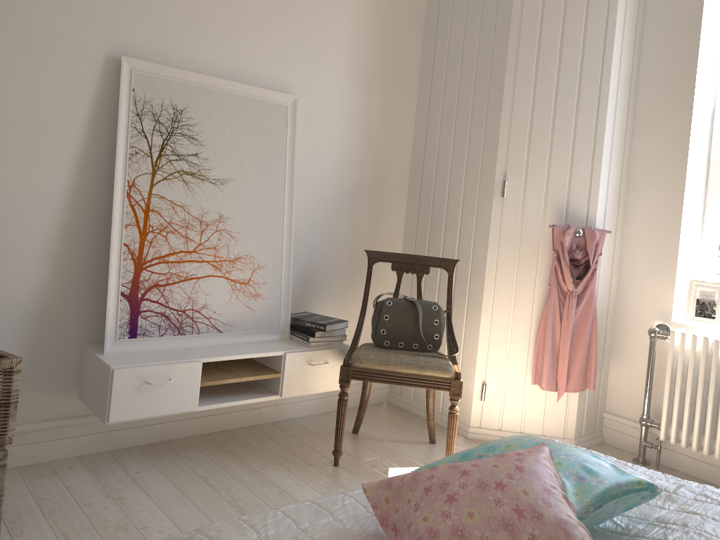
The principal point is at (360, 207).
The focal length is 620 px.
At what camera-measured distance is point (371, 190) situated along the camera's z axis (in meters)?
3.41

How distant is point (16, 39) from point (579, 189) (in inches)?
100

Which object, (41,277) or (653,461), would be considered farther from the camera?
(653,461)

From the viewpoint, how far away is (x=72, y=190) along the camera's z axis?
241 centimetres

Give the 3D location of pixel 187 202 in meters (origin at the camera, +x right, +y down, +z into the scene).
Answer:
(-0.73, -0.02, 2.63)

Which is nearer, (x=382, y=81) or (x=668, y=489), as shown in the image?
(x=668, y=489)

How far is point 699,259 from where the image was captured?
3.22 meters

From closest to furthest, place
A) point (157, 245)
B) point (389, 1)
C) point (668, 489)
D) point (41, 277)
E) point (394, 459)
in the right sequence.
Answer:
point (668, 489) → point (41, 277) → point (157, 245) → point (394, 459) → point (389, 1)

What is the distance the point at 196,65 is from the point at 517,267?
5.94 feet

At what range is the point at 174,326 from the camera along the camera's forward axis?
256 cm

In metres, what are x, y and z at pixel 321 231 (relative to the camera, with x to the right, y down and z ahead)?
(-0.20, 0.12, 3.20)

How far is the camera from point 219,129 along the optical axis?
2.74 metres

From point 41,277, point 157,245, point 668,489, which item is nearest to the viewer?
point 668,489

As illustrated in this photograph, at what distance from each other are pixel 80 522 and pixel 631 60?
10.3 feet

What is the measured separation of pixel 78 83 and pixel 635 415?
3017 millimetres

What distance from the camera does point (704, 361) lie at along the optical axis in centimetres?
278

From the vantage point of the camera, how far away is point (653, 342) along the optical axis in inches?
118

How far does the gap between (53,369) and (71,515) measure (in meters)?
0.58

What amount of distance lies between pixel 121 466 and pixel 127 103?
1.43 meters

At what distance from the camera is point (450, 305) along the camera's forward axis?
9.89ft

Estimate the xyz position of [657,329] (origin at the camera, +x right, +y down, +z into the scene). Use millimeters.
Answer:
(1441, 590, 3001)

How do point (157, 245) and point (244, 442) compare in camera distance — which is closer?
point (157, 245)

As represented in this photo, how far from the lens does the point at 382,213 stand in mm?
3469
